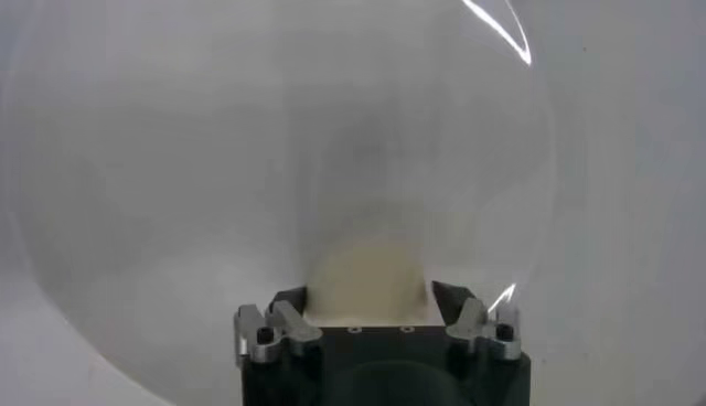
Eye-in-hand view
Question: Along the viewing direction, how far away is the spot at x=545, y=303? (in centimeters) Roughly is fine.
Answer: 30 centimeters

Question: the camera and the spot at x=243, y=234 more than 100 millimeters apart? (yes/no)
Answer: Yes

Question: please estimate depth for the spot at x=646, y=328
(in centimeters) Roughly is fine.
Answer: 34 centimeters

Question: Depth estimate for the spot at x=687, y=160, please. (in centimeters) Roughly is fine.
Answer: 33 centimeters

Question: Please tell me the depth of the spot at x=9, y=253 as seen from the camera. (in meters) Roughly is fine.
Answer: 0.20 meters

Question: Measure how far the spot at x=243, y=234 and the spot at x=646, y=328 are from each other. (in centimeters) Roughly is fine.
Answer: 38 centimeters

